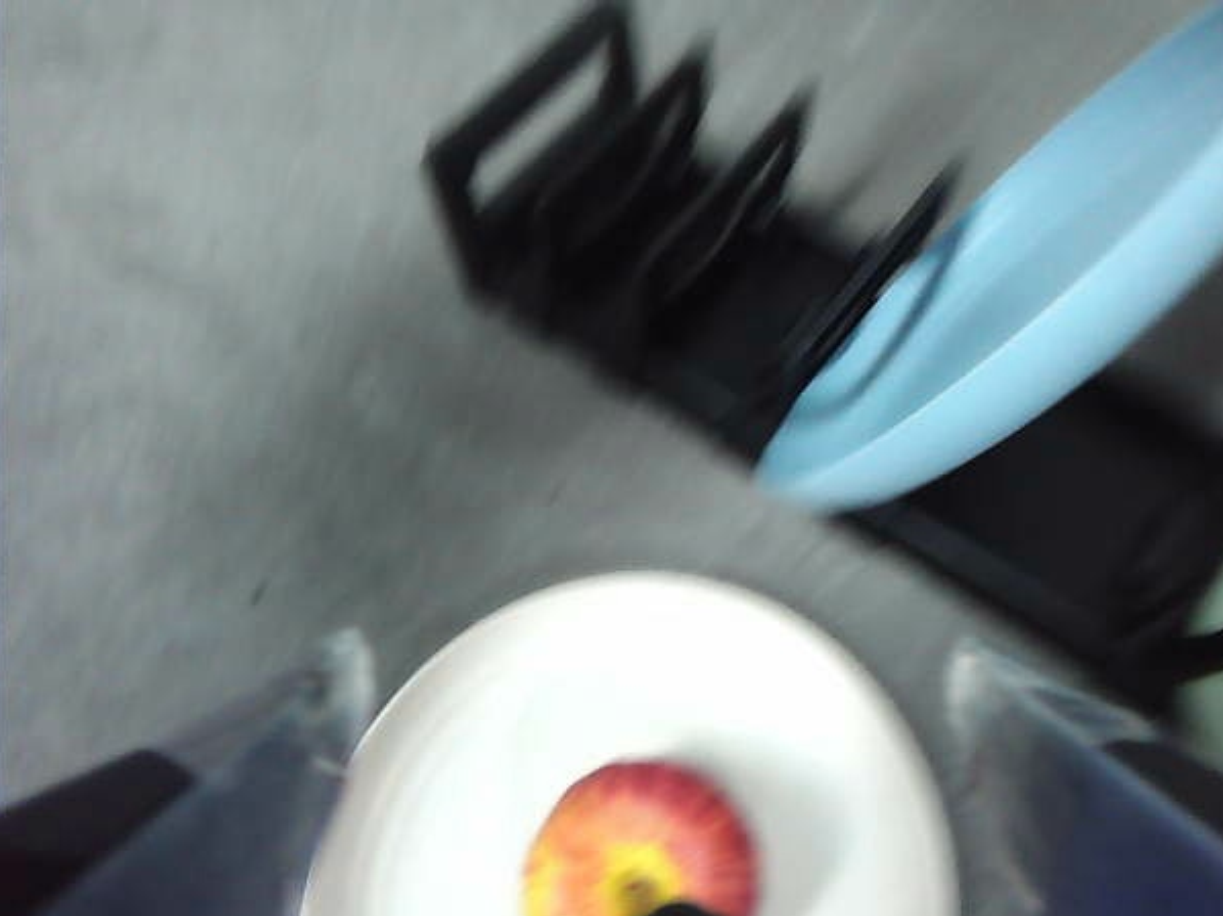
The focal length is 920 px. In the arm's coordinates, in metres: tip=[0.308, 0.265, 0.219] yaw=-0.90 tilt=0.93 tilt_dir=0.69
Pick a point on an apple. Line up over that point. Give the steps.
Apple: at (639, 869)
Spot straight below the gripper: (663, 850)
Error right in the image ≈ -0.007 m
Error up in the image ≈ -0.005 m
Image right, in the arm's axes = (cos(yaw), sin(yaw)) = (cos(-0.90), sin(-0.90)) = (0.622, -0.783)
Image up, in the arm's axes = (-sin(yaw), cos(yaw)) = (0.783, 0.622)
Move = error right × image right + error up × image up = -0.007 × (0.622, -0.783) + (-0.005) × (0.783, 0.622) = (-0.008, 0.002) m
Target = tip + move = (0.308, 0.265) + (-0.008, 0.002) = (0.300, 0.267) m
Length of the move = √((-0.008)² + 0.002²) = 0.008 m
Already lined up (within 0.02 m)? 0.008 < 0.02, so yes
